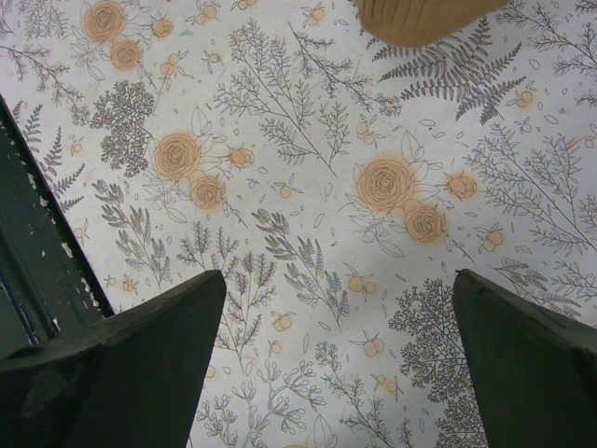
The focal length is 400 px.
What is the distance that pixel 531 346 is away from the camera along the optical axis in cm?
8.3

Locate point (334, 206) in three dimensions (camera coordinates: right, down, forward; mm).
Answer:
(28, -13, 309)

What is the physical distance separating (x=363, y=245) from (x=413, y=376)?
0.332ft

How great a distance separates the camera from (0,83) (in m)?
0.39

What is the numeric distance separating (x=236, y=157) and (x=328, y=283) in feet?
0.41

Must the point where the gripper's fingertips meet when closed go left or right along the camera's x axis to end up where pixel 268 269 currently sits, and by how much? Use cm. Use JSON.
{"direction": "left", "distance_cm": 3.7}

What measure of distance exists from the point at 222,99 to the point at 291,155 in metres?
0.08

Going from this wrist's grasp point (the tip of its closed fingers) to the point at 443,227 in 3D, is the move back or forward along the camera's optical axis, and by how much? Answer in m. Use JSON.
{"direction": "forward", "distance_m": 0.140}

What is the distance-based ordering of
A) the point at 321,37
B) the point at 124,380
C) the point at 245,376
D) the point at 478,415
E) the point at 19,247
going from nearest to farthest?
the point at 124,380 < the point at 478,415 < the point at 245,376 < the point at 321,37 < the point at 19,247

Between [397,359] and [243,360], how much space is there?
0.377 ft

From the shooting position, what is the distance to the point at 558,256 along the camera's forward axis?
0.27 meters

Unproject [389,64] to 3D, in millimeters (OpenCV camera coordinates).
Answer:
(72, -126, 314)

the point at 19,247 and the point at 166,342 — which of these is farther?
the point at 19,247

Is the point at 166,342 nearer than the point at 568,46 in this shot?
Yes

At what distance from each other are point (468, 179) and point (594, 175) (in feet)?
0.29

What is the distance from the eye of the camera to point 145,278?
33.4 cm

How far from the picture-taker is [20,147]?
1.258 feet

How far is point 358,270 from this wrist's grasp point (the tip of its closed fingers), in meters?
0.15

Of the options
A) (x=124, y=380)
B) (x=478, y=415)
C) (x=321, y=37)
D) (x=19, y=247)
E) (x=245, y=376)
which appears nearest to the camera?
(x=124, y=380)

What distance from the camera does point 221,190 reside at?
13.01 inches

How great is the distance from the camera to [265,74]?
33.6cm

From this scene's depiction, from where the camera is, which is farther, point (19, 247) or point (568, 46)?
point (19, 247)

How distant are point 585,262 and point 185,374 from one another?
277mm

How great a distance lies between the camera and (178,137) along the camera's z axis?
345mm

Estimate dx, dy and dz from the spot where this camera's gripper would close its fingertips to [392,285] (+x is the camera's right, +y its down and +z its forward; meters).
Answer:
(0.055, 0.025, 0.143)

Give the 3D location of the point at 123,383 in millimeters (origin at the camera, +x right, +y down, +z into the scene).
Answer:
(-36, 33, 86)

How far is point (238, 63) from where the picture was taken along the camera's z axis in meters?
0.34
